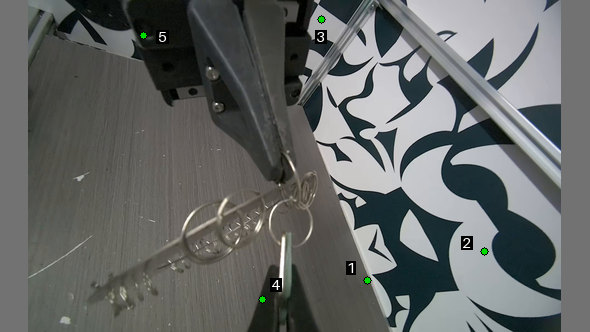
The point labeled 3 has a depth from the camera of 589 mm.
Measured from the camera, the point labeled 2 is 370 mm away.
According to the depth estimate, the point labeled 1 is 510 mm from the camera.
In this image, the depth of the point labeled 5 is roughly 87 mm.
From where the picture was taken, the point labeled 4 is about 70 mm away.
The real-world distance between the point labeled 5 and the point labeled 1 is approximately 625 mm.
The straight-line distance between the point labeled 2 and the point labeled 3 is 695 mm.
